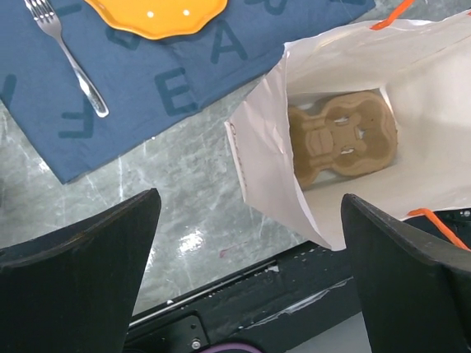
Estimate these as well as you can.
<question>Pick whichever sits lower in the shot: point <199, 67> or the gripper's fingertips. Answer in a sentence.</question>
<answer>In the shot, the gripper's fingertips appear lower than point <199, 67>.</answer>
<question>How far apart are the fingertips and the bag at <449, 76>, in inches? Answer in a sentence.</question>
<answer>Right now, the bag at <449, 76> is 11 inches from the gripper tips.</answer>
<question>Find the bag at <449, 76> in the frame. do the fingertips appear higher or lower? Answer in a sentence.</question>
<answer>The fingertips are lower in the frame.</answer>
